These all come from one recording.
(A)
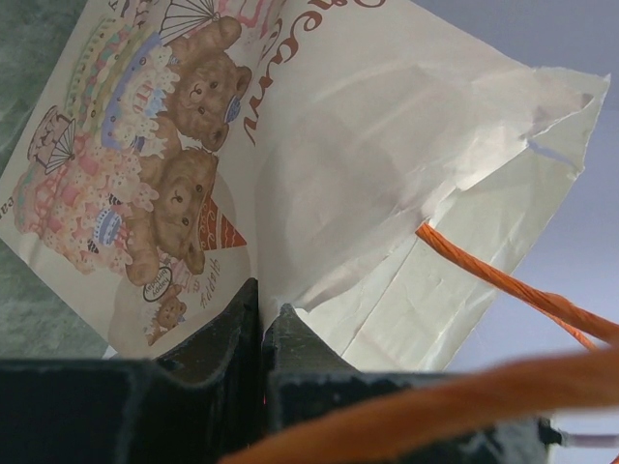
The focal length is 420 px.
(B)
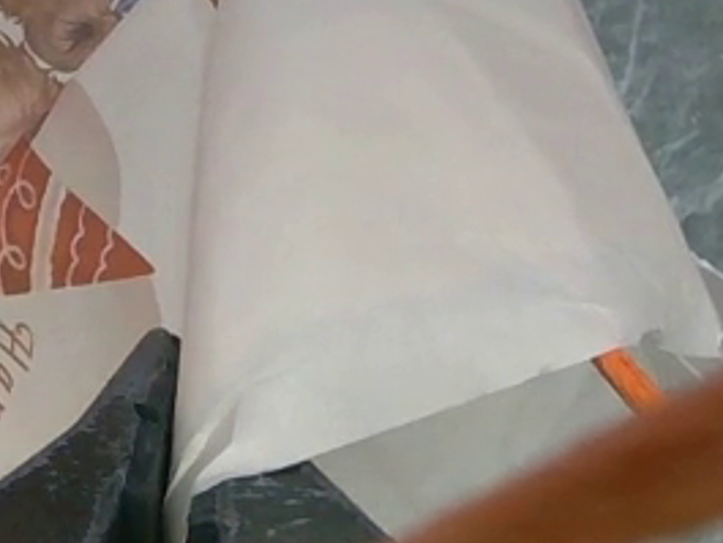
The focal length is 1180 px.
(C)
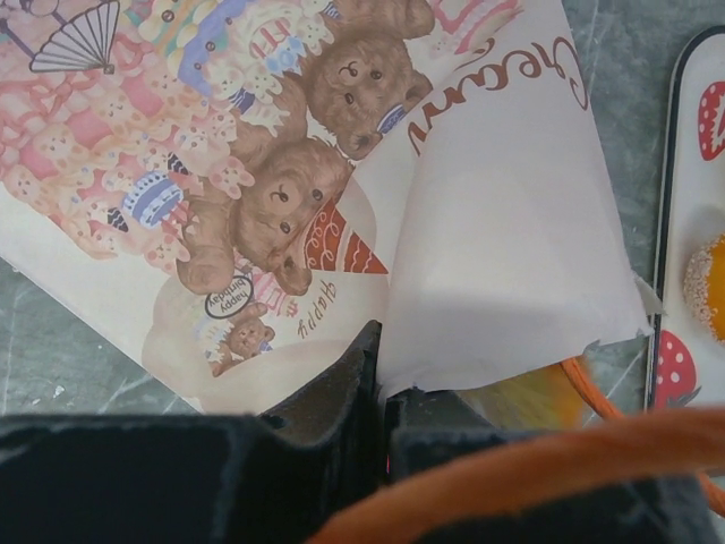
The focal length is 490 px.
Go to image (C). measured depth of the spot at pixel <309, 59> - 11.5 in
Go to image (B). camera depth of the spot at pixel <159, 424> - 4.6 in
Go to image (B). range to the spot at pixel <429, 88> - 5.9 in
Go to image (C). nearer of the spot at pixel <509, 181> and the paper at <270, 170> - the spot at pixel <509, 181>
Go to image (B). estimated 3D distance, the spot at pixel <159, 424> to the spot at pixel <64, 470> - 0.7 in
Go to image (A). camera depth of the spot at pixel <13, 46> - 10.0 in
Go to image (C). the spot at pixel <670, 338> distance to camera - 14.5 in
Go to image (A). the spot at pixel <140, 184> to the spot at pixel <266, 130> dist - 3.2 in
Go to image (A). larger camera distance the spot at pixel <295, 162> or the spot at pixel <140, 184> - the spot at pixel <140, 184>
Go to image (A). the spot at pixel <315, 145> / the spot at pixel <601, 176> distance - 32.7 in
